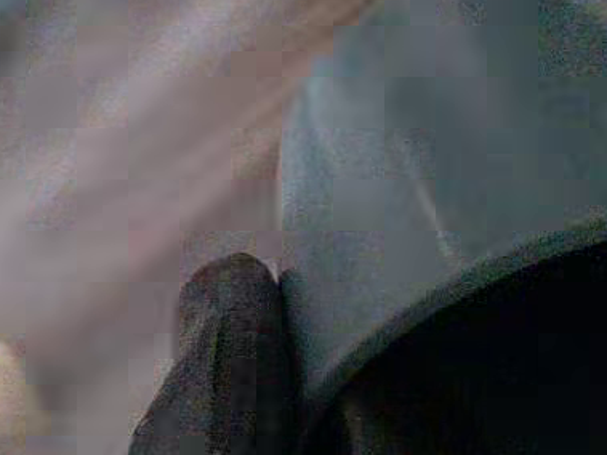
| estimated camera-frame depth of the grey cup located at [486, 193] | 5.9 centimetres. |
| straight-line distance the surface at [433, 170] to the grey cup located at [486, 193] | 0.7 centimetres. |
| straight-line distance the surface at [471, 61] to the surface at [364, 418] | 4.1 centimetres. |
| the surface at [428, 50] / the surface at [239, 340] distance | 4.2 centimetres. |
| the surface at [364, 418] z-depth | 5.6 centimetres. |
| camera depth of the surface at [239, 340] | 6.1 centimetres. |
